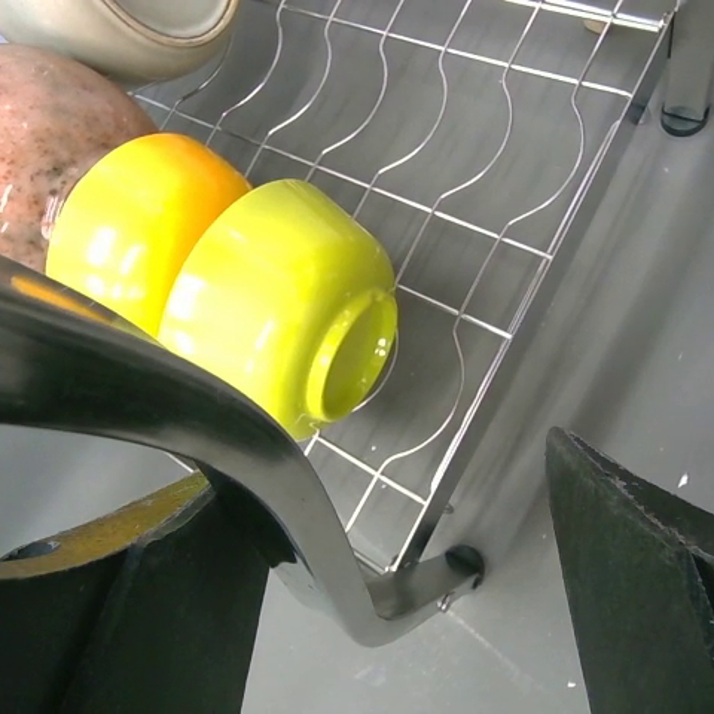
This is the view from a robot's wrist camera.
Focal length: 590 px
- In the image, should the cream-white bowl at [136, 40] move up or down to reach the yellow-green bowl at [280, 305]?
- down
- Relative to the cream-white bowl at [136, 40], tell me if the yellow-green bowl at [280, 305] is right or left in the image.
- right
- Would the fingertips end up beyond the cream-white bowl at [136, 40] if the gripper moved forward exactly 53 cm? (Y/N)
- Y
